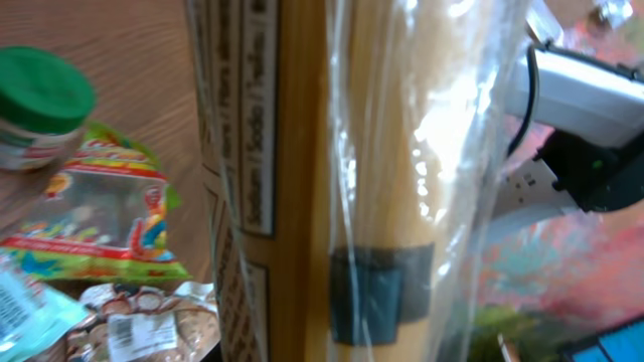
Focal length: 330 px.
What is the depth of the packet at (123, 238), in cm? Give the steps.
Physical span: about 12.9 cm
Opposite edges: (50, 183), (176, 277)
Apparent span = sqrt((176 - 50)^2 + (277 - 183)^2) = 157 px
Distance from the camera = focal length * physical span / apparent span = 330 * 12.9 / 157 = 27.1 cm
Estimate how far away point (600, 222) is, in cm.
104.4
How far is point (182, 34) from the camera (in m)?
0.584
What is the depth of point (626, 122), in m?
0.290
